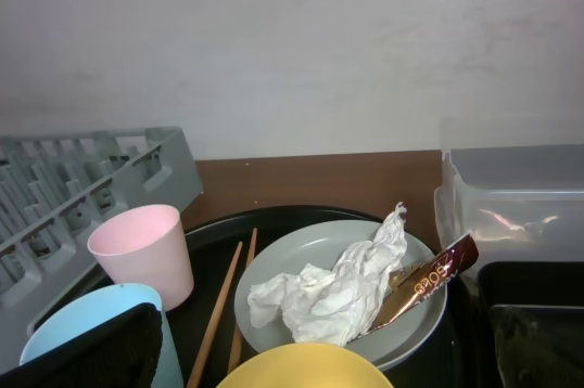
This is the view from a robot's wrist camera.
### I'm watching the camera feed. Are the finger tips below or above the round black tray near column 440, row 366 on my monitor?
The finger tips appear above the round black tray near column 440, row 366 in the shot.

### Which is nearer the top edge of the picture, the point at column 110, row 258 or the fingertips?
The point at column 110, row 258 is nearer the top of the picture than the fingertips.

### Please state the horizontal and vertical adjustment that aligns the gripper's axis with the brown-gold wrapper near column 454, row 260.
The gripper should go 3.9in to the right and 3.5in down.

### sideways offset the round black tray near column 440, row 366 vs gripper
Something like 3.2in to the right.

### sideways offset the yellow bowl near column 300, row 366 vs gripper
Something like 0.7in to the left.

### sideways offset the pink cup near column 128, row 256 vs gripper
Something like 6.3in to the left.

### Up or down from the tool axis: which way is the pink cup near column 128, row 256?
To aim directly at the pink cup near column 128, row 256, the end effector must shift, in its own frame, down.

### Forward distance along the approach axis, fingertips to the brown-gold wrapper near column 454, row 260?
Still 6.1in.

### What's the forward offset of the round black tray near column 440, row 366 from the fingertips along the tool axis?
Approx. 4.3in.

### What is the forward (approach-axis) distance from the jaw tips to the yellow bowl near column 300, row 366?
3.2in along the approach axis.

